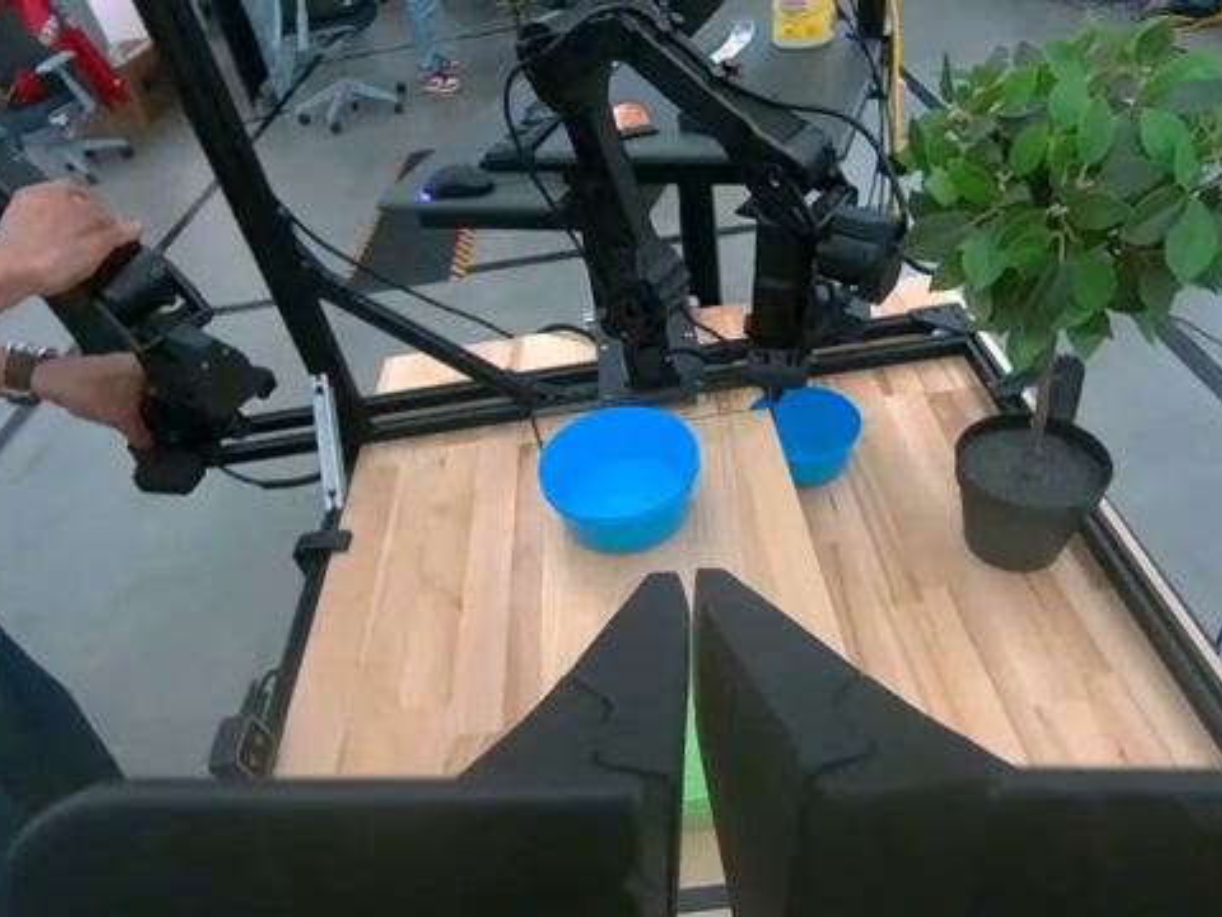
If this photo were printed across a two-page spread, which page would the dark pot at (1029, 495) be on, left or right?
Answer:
Right
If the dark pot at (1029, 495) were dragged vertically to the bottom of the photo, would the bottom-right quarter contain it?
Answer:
Yes
